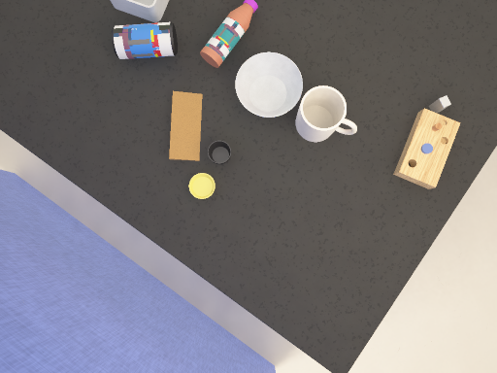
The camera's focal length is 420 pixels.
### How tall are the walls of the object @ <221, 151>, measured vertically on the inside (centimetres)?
3.1

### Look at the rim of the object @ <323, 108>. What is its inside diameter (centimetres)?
7.7

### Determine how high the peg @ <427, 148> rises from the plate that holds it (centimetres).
0.7

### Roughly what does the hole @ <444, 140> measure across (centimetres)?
1.5

